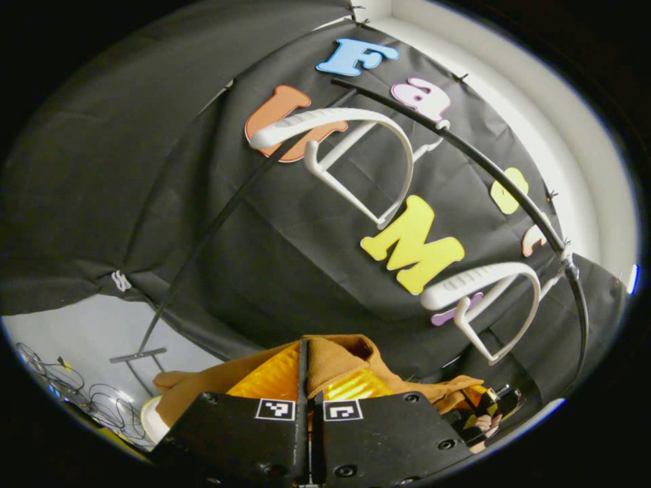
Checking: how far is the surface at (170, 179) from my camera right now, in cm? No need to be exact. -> Around 66 centimetres.
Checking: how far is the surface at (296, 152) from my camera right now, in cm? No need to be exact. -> Around 63 centimetres.
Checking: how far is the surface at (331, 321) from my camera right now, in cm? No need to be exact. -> Around 77 centimetres.
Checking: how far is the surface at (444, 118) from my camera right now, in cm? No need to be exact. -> Around 60 centimetres.
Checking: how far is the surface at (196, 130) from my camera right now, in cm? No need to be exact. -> Around 61 centimetres.
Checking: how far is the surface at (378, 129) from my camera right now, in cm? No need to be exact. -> Around 62 centimetres.
